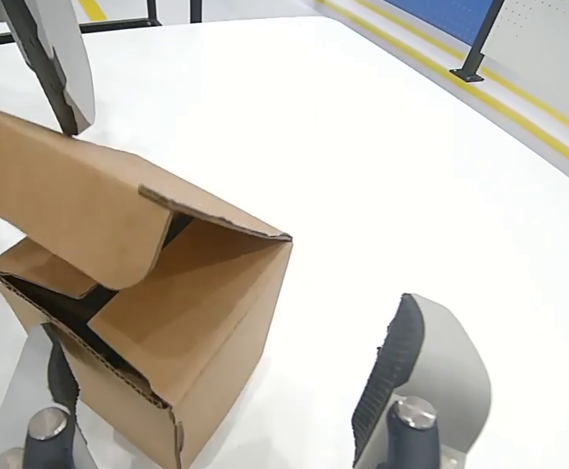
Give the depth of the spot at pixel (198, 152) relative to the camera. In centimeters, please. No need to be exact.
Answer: Around 33 centimeters.
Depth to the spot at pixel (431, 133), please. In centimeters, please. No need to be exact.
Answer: I'd estimate 41 centimeters.
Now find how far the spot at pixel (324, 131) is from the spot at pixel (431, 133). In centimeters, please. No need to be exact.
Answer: 11 centimeters or so.
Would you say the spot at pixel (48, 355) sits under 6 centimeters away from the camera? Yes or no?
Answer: No
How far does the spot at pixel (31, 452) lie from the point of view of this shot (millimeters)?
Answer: Its depth is about 65 millimeters.
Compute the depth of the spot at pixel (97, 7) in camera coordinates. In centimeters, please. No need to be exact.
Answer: Roughly 226 centimeters.
